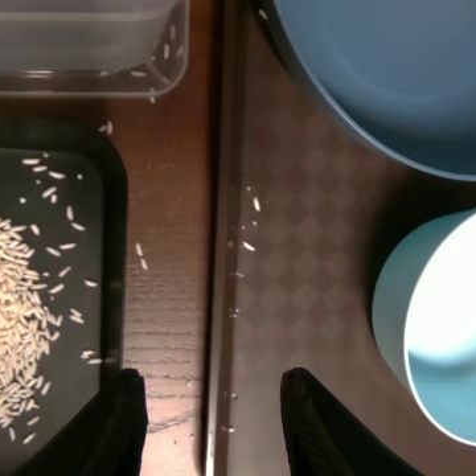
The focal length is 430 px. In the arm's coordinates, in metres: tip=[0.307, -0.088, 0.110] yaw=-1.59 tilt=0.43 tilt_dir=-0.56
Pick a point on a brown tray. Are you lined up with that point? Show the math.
Brown tray: at (345, 200)
Going straight down, the gripper lands at: (151, 284)
Error right in the image ~ 0.101 m
Error up in the image ~ 0.043 m
Image right, in the arm's axes = (cos(yaw), sin(yaw)) = (cos(-1.59), sin(-1.59)) = (-0.019, -1.000)
Image up, in the arm's axes = (-sin(yaw), cos(yaw)) = (1.000, -0.019)
Move = error right * image right + error up * image up = 0.101 * (-0.019, -1.000) + 0.043 * (1.000, -0.019) = (0.041, -0.102) m
Target = tip + move = (0.307, -0.088) + (0.041, -0.102) = (0.348, -0.190) m
Distance to move = sqrt(0.041**2 + (-0.102)**2) = 0.110 m
Lined up (within 0.02 m)? 0.110 >= 0.02, so no
